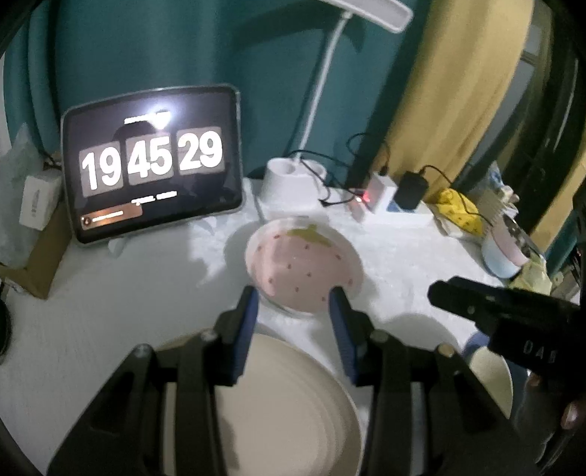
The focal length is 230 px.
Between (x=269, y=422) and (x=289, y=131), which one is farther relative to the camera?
(x=289, y=131)

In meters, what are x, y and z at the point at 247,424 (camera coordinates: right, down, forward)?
(-0.039, 0.163, 0.147)

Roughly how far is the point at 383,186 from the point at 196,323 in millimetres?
315

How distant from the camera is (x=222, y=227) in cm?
30.1

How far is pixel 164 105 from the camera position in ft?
0.704

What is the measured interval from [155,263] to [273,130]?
0.799ft

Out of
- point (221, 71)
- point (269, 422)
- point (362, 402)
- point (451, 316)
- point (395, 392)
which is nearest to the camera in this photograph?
point (395, 392)

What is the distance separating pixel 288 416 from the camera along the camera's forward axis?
0.160 metres

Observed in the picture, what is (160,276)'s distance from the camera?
22.7 centimetres

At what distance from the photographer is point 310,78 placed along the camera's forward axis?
0.248 meters

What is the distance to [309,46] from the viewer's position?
21.2cm

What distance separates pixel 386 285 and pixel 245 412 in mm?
237

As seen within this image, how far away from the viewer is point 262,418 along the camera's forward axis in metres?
0.155

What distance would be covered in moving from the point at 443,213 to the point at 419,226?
0.244 feet

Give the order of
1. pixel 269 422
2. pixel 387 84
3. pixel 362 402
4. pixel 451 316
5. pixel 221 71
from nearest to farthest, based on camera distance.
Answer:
pixel 269 422
pixel 362 402
pixel 221 71
pixel 451 316
pixel 387 84

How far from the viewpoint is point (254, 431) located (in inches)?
5.68

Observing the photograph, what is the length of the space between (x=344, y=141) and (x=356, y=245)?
17.6cm

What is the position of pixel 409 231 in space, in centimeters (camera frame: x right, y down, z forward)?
(21.9, -1.2, 39.4)

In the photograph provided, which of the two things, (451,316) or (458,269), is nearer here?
(451,316)

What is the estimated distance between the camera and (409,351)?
0.225ft

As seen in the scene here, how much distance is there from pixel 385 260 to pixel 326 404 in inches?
9.07

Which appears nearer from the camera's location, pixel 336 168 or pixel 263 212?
pixel 263 212

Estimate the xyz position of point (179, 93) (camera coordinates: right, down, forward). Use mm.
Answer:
(-142, -181, 219)
